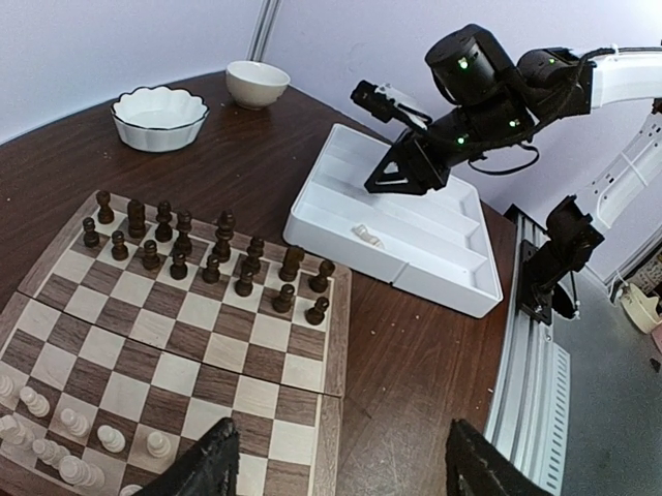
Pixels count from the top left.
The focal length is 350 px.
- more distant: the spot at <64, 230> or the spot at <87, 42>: spot at <87, 42>
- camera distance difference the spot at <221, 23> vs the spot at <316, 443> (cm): 37.1
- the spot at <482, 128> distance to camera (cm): 32.0
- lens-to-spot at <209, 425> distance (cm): 20.8
